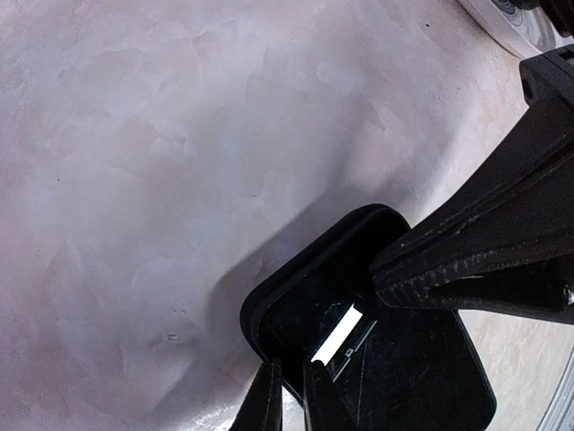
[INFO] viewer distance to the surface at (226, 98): 11.5 cm
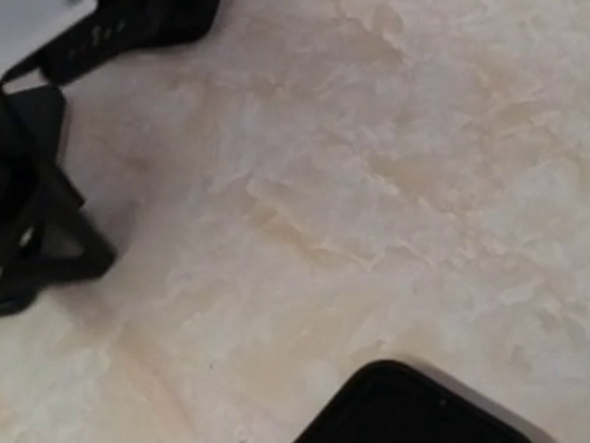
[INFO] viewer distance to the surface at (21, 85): 48.7 cm
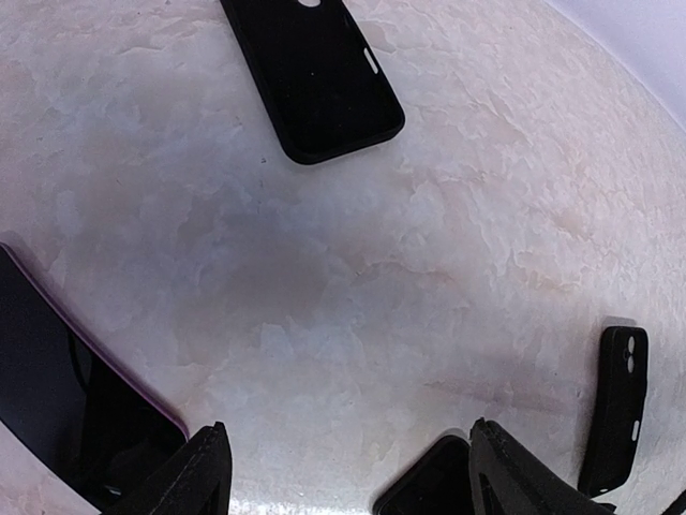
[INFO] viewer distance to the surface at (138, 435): 14.8 cm
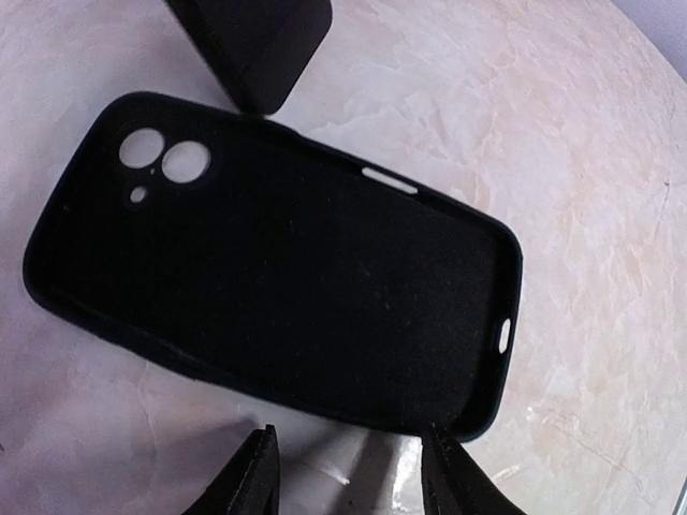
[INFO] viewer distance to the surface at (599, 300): 14.2 cm
